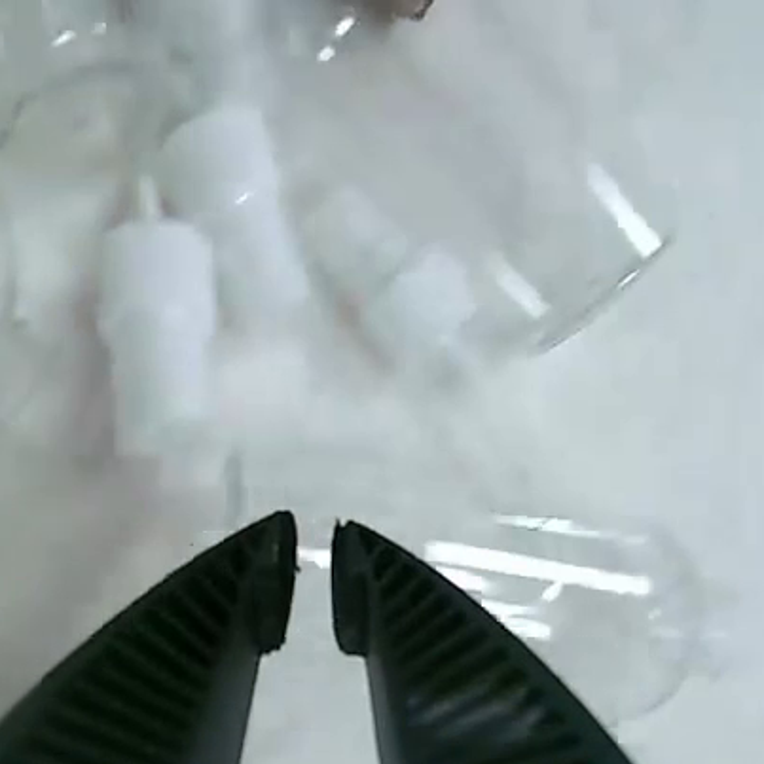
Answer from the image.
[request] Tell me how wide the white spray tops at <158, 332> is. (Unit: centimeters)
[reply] 2.3 cm
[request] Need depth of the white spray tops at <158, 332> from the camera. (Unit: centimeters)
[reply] 17.2 cm
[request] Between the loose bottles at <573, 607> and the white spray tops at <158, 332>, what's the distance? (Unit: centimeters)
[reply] 11.6 cm
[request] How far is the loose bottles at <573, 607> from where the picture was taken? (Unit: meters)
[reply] 0.207 m
